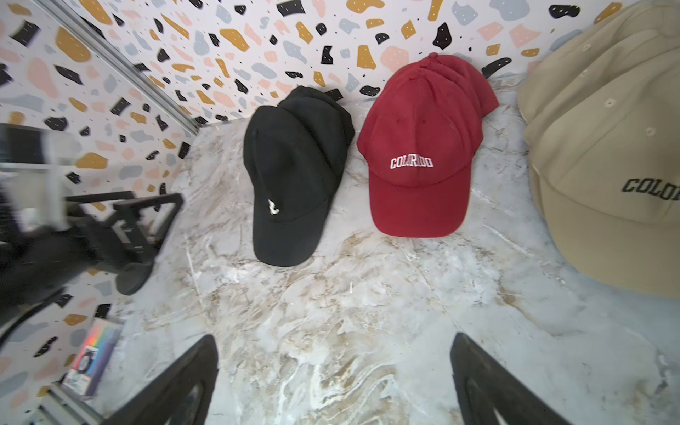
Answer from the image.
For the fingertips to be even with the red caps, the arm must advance 31 cm.
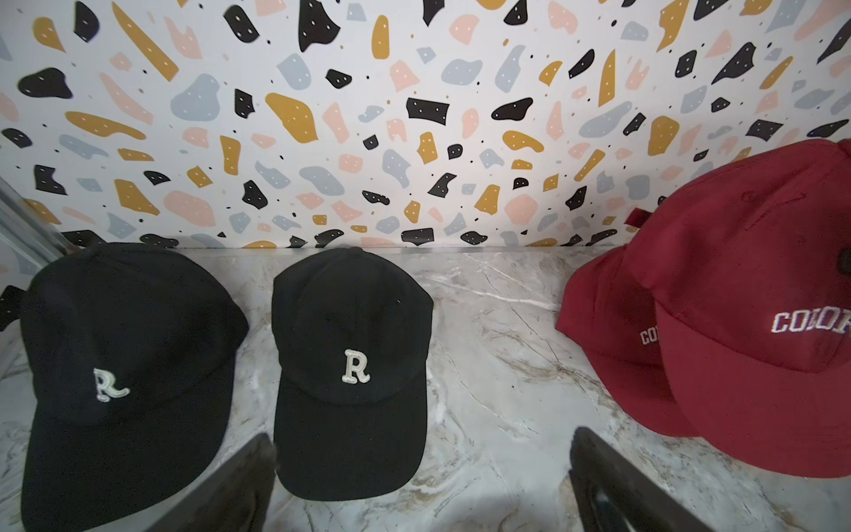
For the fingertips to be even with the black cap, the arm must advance 17 cm.
